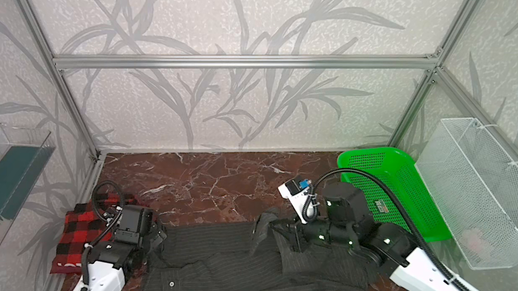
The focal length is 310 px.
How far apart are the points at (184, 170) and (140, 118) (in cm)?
25.6
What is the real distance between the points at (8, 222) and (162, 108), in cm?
64.3
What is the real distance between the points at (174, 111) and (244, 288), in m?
0.668
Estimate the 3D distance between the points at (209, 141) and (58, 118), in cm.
54.5
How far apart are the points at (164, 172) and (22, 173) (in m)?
0.549
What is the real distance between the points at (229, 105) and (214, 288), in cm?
63.5
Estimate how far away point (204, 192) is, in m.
1.119
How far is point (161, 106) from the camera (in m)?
1.129
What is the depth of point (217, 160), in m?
1.228
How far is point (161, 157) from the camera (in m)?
1.238
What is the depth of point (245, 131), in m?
1.227
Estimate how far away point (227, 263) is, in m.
0.925
